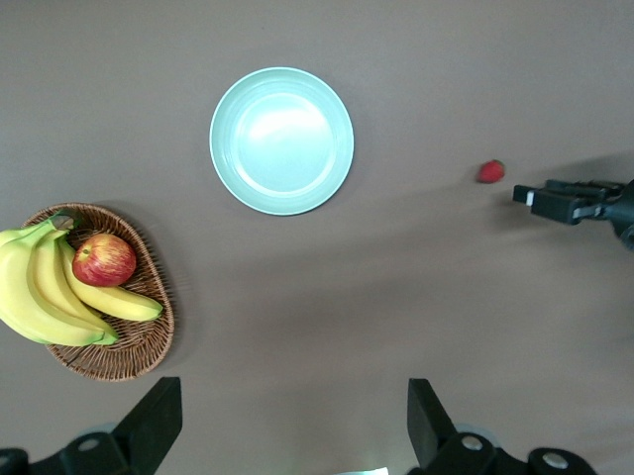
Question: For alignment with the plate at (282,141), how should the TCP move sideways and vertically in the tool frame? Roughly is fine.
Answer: Lining the jaws up with the plate at (282,141) requires a translation of 0.04 m to the left and 0.17 m up.

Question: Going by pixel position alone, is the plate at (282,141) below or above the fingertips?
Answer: The plate at (282,141) appears above the fingertips in the camera image.

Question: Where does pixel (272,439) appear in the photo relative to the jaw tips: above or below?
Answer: In the photo, pixel (272,439) is below the jaw tips.

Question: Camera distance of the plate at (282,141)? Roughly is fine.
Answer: The plate at (282,141) has a depth from the camera of 0.54 m.

